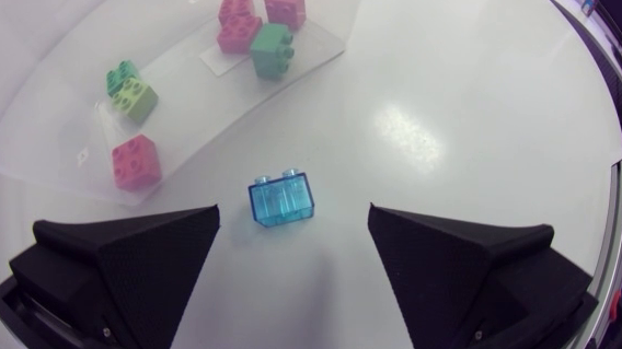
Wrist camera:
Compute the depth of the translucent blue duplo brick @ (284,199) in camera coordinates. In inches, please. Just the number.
5.0
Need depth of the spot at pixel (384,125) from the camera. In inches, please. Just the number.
6.8
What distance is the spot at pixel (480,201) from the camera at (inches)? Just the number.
6.1
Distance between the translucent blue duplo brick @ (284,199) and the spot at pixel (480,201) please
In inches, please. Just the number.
5.7
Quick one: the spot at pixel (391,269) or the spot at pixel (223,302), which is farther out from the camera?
spot at pixel (223,302)
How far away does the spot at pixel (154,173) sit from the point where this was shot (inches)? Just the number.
5.8
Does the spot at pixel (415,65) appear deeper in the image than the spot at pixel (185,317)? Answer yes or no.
Yes.
